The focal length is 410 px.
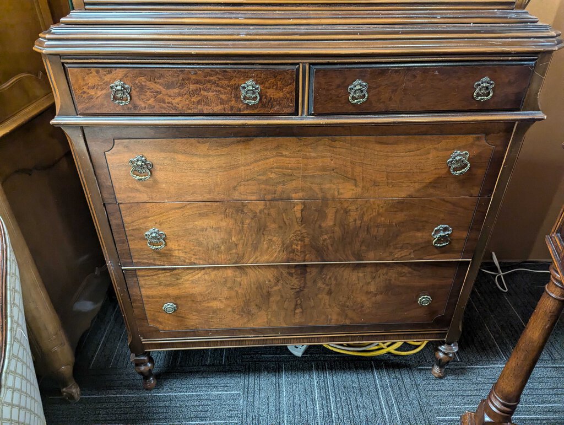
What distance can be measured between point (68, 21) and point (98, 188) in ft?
1.33

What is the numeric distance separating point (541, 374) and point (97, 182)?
1.68 m

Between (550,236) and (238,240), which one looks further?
(238,240)

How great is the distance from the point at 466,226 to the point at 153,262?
929 mm

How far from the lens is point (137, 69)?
943 mm

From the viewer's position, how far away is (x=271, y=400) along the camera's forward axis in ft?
4.73

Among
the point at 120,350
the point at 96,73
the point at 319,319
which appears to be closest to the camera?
the point at 96,73

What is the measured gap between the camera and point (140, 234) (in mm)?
1169

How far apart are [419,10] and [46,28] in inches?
44.6

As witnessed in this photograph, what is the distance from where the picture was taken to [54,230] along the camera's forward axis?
4.60 feet

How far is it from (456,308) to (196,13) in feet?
3.91

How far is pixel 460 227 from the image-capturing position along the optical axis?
120cm

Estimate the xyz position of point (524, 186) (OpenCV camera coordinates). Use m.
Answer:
(1.08, -0.12, 1.82)

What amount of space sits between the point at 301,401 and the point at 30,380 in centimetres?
92

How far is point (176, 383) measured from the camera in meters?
1.51

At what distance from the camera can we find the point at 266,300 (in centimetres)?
133

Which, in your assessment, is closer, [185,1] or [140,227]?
[185,1]

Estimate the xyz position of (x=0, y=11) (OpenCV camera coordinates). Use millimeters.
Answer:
(-773, -553, 1125)

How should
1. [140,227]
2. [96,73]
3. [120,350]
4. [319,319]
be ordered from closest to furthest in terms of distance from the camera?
[96,73] → [140,227] → [319,319] → [120,350]

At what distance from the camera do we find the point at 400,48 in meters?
0.93

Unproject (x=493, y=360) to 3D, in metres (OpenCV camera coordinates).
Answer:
(0.82, 0.57, 1.59)

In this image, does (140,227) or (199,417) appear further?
(199,417)

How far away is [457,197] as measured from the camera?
1.15m
